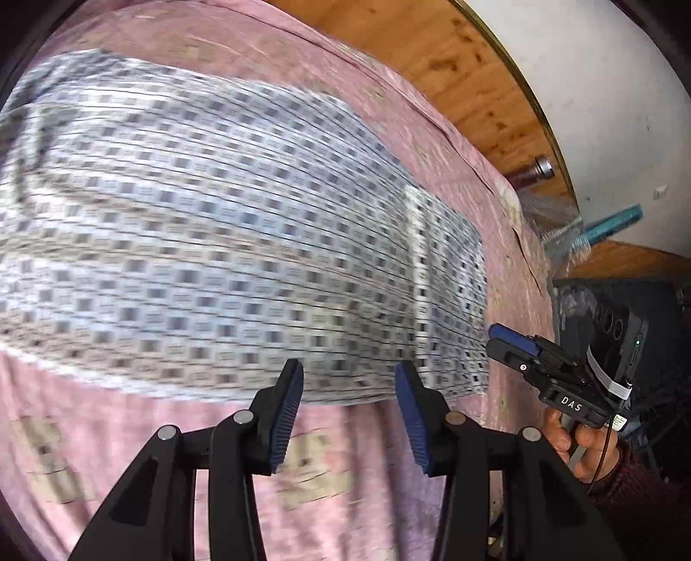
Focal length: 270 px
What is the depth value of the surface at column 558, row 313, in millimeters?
The camera is 660 millimeters from the surface at column 558, row 313.
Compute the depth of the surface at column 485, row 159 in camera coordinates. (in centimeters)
Its depth is about 45.2 centimeters.
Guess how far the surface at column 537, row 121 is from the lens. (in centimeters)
Approximately 36.3 centimeters.
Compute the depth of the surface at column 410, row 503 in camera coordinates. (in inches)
6.7 inches or so.
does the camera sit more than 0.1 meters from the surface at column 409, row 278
Yes.
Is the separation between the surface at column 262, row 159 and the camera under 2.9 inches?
No.
